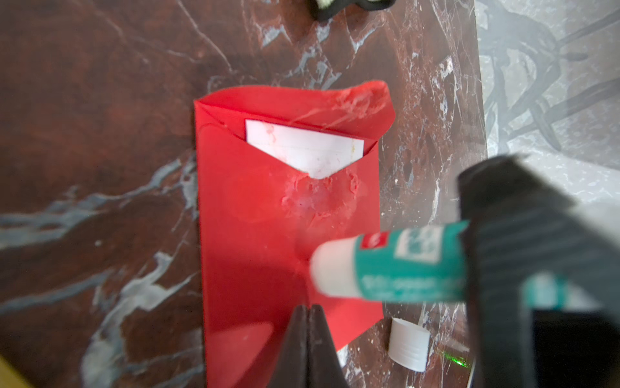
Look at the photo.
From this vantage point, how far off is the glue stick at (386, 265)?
7.1 centimetres.

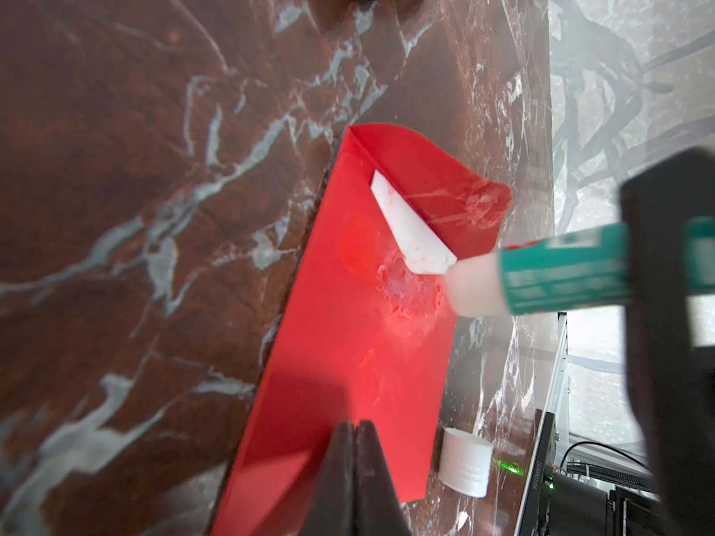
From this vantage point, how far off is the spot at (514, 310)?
10.3 centimetres.

